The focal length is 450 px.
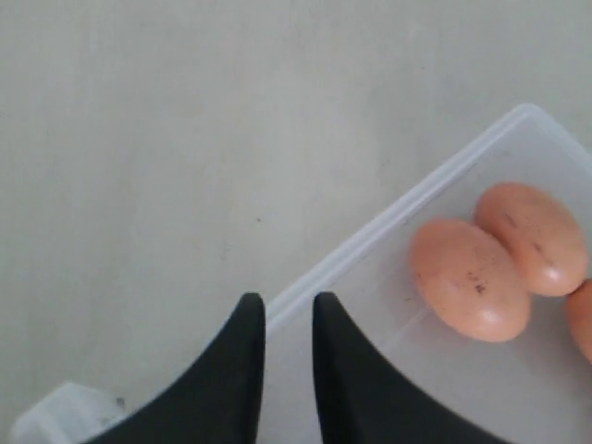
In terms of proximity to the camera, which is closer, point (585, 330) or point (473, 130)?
point (585, 330)

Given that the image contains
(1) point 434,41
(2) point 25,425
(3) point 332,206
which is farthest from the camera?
(1) point 434,41

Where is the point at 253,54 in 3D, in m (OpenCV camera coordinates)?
(-0.025, -0.092, 0.282)

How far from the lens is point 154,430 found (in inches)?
2.46

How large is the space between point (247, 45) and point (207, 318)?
16.8cm

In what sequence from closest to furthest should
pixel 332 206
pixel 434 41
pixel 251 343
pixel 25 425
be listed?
pixel 251 343, pixel 25 425, pixel 332 206, pixel 434 41

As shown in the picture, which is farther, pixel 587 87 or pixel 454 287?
pixel 587 87

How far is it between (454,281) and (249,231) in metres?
0.101

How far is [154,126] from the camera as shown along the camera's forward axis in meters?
0.250

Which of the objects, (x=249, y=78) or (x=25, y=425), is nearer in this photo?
(x=25, y=425)

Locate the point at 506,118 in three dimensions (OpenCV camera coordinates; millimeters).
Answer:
(134, -54, 291)

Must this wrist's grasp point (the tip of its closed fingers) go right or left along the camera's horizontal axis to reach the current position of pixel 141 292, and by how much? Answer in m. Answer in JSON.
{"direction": "left", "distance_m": 0.070}

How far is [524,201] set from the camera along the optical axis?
21.2 centimetres

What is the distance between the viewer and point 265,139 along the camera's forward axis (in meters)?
0.257

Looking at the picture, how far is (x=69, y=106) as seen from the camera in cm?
24.7

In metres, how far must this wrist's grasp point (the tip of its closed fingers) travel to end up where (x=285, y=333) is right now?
0.097

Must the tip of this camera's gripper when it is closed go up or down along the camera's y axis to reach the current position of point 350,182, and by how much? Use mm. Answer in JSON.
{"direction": "up", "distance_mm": 44}

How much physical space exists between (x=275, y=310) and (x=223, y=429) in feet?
0.509

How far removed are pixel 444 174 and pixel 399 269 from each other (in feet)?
0.224

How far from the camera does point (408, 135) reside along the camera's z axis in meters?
0.274

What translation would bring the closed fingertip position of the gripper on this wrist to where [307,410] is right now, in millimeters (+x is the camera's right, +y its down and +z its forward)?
(6, 58, 80)

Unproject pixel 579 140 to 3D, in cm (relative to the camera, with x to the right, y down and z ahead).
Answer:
(18.1, -4.1, 29.3)

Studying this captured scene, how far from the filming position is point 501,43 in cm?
32.0

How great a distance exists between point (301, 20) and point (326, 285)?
17.7 cm

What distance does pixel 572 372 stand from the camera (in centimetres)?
22.3

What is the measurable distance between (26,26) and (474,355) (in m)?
0.299

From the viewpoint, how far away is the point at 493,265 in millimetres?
194
